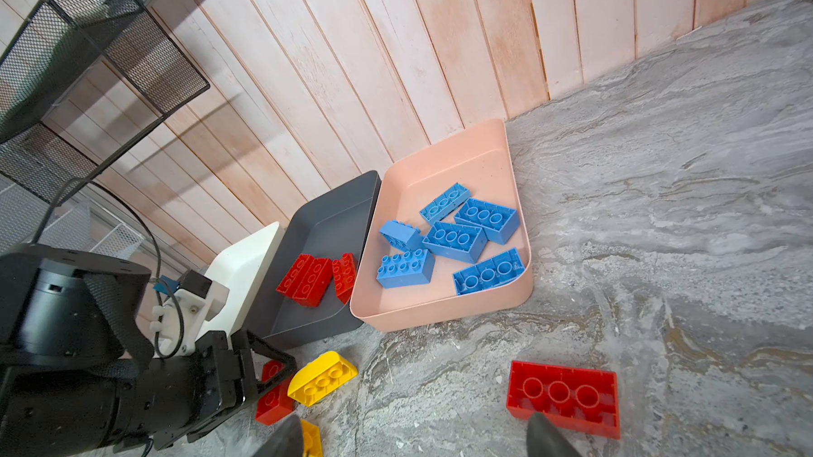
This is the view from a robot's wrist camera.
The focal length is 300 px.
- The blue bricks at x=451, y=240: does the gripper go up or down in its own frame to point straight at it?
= down
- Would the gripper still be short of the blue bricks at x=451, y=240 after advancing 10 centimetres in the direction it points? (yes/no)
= Yes
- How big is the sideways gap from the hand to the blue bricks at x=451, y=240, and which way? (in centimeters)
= 4.5 to the right
